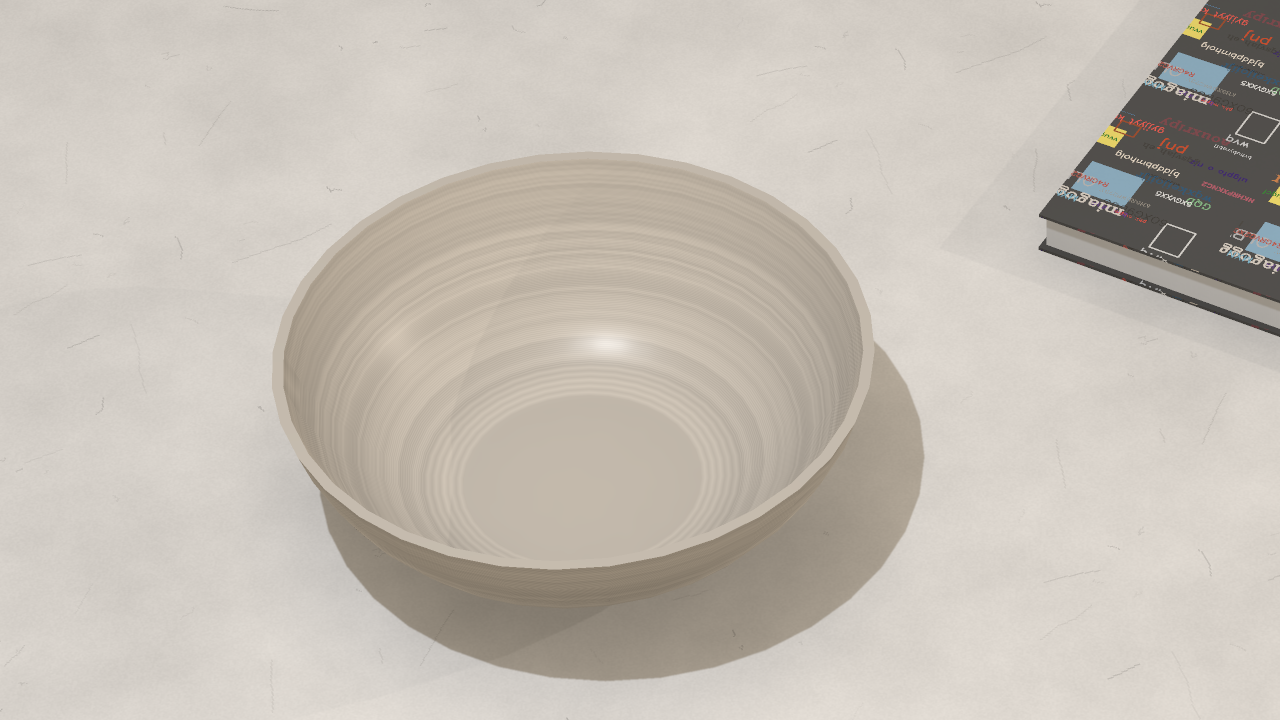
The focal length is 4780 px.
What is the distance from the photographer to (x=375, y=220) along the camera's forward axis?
1.309 metres

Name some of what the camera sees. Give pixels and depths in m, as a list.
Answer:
- bowl (574,375): 1.329 m

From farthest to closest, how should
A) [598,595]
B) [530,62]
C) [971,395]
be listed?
1. [530,62]
2. [971,395]
3. [598,595]

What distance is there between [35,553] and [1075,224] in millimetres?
306

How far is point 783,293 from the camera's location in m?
1.309

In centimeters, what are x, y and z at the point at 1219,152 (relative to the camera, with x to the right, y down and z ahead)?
(16.6, -5.9, 137.1)

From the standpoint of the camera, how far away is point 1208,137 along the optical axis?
4.513 feet

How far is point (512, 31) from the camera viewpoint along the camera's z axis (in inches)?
56.93

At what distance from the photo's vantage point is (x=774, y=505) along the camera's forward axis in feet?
4.013

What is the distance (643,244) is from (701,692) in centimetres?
14.5

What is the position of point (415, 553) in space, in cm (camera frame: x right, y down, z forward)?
(-5.7, 5.0, 122.5)

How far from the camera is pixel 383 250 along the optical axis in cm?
131.3

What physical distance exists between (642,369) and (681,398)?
16 millimetres

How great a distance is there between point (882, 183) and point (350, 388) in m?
0.183

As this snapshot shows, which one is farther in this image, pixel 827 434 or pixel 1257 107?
pixel 1257 107

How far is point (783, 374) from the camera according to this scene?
4.280ft

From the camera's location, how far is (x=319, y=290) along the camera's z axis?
129.5 centimetres

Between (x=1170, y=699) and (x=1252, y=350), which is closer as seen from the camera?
(x=1170, y=699)
